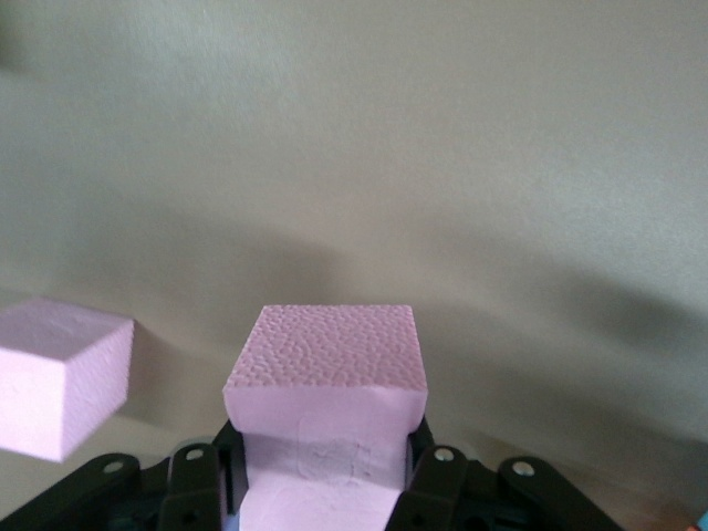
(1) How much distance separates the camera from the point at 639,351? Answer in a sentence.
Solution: The camera is separated from the point at 639,351 by 24.8 cm.
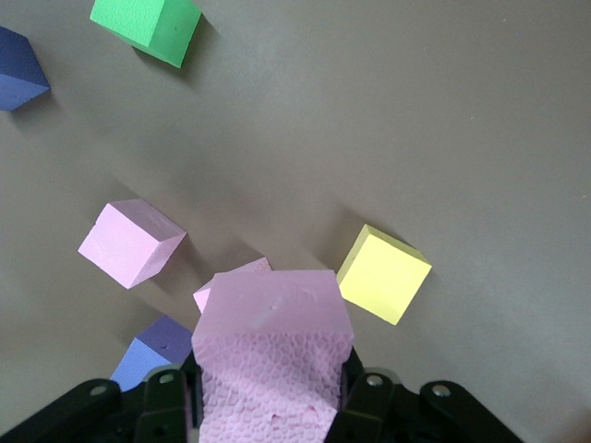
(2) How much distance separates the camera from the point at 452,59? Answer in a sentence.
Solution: The camera is separated from the point at 452,59 by 33.4 cm.
